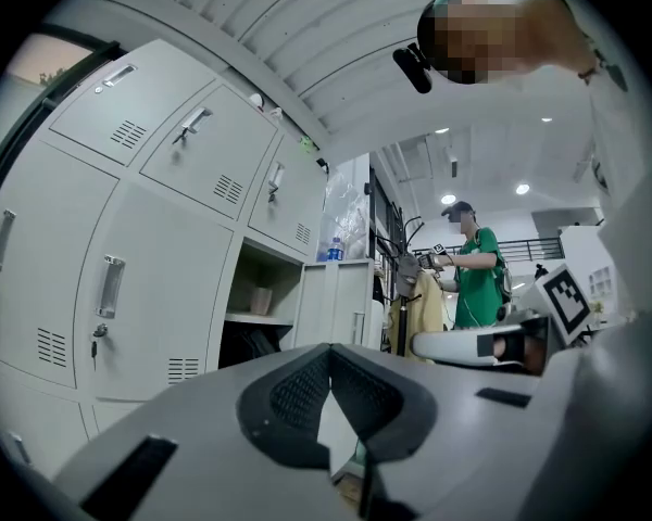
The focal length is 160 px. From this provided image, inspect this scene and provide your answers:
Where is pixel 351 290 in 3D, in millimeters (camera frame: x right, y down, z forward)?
(75, 87, 471)

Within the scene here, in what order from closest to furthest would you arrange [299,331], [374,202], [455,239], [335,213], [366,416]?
[366,416], [299,331], [335,213], [374,202], [455,239]

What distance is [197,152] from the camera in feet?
0.987

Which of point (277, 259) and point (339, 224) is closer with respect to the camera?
point (277, 259)

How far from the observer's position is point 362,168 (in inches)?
95.93

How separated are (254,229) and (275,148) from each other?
12.75 inches

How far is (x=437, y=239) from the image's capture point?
533.8 centimetres

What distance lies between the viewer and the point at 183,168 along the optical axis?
27.7 cm

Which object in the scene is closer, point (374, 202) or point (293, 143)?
point (293, 143)

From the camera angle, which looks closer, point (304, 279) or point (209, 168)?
point (209, 168)

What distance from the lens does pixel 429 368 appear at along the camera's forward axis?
64mm

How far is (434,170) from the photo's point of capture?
4038 millimetres

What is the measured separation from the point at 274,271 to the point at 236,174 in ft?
1.568

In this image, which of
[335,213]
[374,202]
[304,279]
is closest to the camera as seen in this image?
[304,279]

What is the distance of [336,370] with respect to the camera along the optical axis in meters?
0.097

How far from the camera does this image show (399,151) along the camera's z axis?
3.628 metres

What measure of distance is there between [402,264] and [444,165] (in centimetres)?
489.3

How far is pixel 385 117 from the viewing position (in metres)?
1.121

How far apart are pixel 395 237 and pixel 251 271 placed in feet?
16.942

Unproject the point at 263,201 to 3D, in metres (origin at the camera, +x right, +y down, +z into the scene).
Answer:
(-0.188, -0.180, 0.463)

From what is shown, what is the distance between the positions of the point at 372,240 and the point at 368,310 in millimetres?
2918

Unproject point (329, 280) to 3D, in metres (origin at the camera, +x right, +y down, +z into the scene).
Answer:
(0.012, 0.063, 0.511)

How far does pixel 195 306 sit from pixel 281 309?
0.394m
